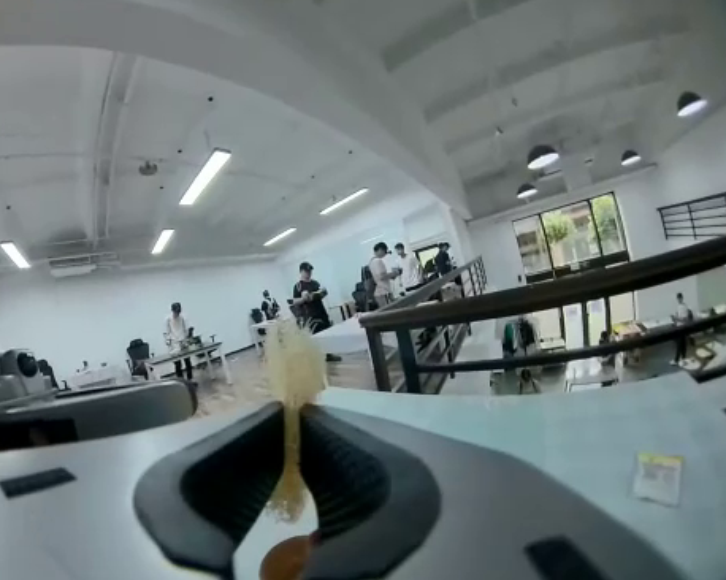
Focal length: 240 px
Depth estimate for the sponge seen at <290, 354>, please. roughly 4.4 in
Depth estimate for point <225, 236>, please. roughly 200.9 in
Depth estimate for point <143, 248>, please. roughly 143.7 in
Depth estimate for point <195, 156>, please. roughly 102.6 in
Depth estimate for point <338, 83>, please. roughly 46.4 in
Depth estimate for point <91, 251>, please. roughly 105.8 in
